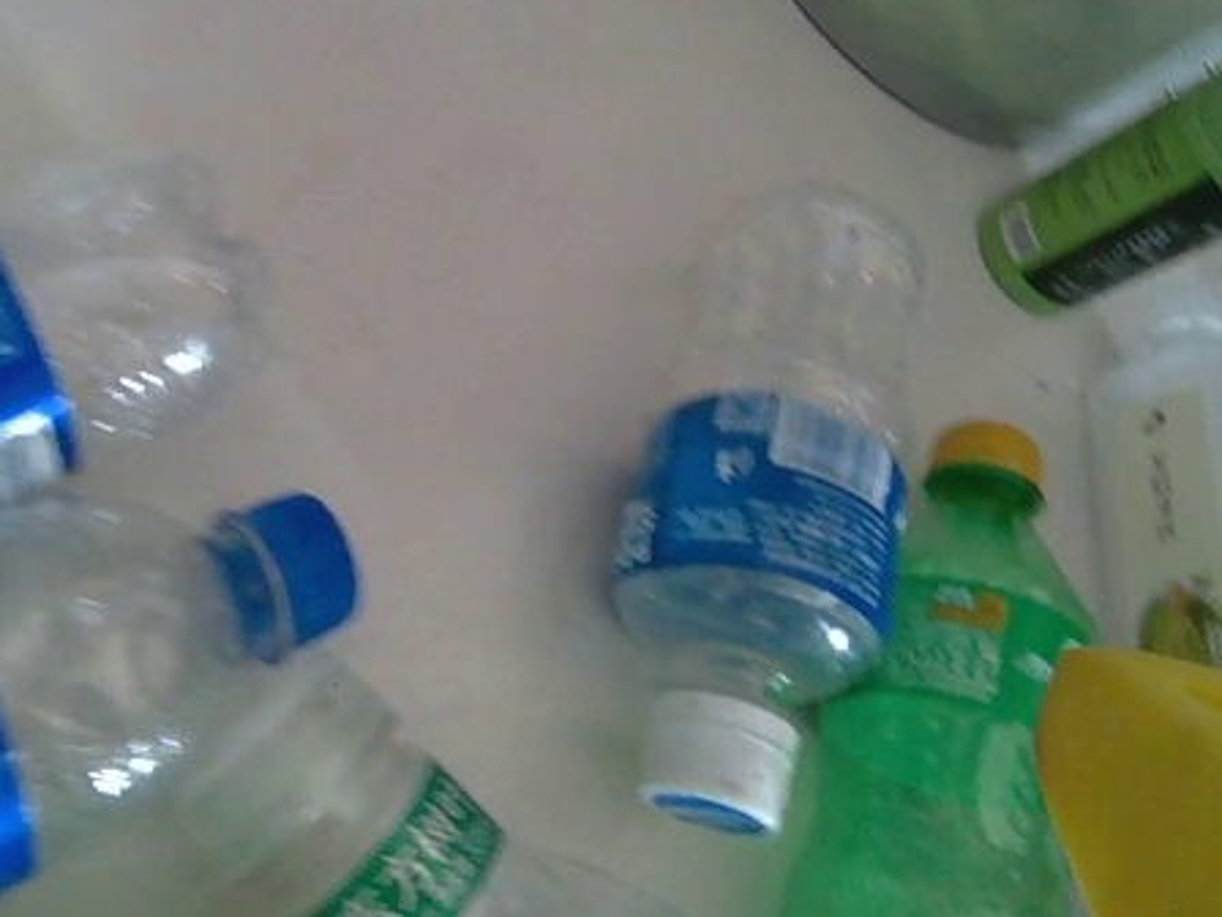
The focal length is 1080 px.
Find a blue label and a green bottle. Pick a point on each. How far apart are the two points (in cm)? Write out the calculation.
Blue label: pixel (762, 481), depth ≈ 23.5 cm
Green bottle: pixel (931, 863), depth ≈ 22.2 cm
Offset in the image plane ≈ 8.4 cm
Depth offset = 23.5 − 22.2 = 1.3 cm
Straight-line distance = √(offset in the image plane² + depth offset²) = √(8.4² + 1.3²) = 8.5 cm
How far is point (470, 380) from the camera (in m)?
0.28
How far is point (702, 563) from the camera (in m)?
0.23
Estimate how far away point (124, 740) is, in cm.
17.7
